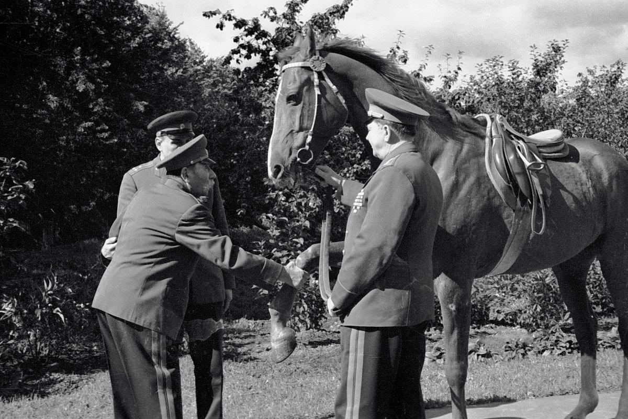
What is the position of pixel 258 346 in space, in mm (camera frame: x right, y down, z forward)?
(-746, 1839, 8094)

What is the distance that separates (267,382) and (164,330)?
11.2 feet

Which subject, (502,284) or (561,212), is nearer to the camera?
(561,212)

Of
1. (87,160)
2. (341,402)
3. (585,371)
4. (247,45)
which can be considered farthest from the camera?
(87,160)

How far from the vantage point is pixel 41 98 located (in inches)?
560

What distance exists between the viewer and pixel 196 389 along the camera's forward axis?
165 inches

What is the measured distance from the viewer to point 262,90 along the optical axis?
31.4 feet

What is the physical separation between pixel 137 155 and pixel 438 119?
13068mm

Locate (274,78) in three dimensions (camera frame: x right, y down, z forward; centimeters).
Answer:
(-60, -198, 919)

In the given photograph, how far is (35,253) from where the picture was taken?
13.6m

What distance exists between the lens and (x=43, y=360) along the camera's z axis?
6965mm

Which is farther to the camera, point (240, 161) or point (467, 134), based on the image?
point (240, 161)

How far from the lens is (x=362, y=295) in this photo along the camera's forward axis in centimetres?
284

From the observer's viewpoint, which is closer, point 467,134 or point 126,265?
point 126,265

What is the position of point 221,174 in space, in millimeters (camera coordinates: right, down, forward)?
(-2645, -991, 17219)

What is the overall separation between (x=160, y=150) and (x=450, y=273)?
2.17m

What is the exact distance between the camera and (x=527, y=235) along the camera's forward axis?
4387mm

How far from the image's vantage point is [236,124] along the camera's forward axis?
53.3 ft

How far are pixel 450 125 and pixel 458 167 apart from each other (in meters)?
0.35

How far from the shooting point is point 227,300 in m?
4.31

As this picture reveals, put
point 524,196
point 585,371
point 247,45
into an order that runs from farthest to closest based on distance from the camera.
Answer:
point 247,45, point 585,371, point 524,196

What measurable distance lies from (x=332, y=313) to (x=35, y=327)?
4.99m

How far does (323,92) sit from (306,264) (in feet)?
4.39
